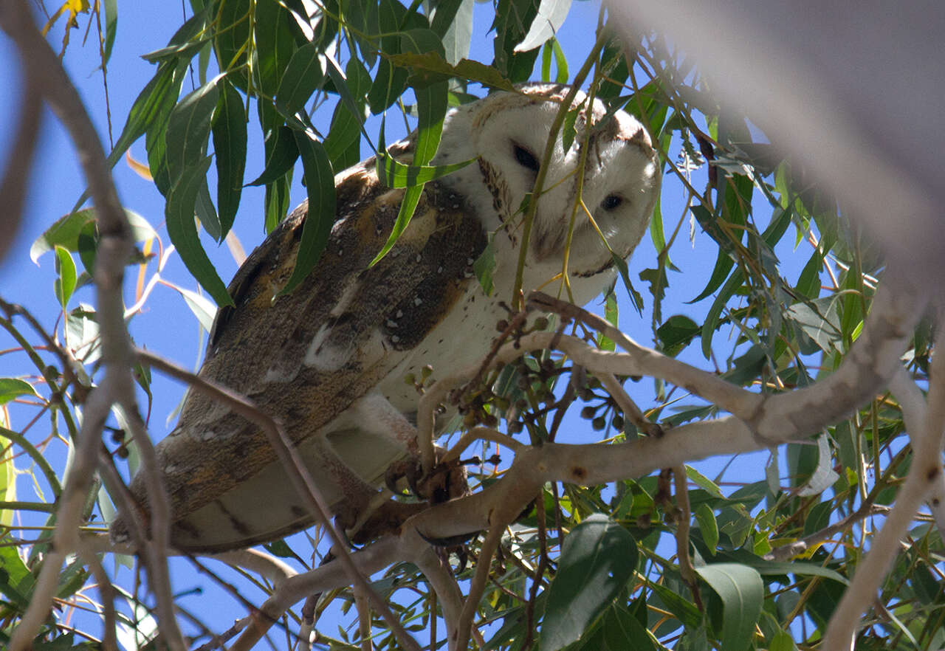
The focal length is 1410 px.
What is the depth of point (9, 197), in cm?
34.6
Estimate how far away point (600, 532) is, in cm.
56.1
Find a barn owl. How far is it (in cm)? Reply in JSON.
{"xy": [392, 311], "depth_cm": 71.1}
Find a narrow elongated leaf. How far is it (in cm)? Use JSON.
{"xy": [424, 131], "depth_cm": 65.1}
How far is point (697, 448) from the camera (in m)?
0.502
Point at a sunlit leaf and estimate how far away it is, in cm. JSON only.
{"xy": [314, 209], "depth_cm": 66.7}
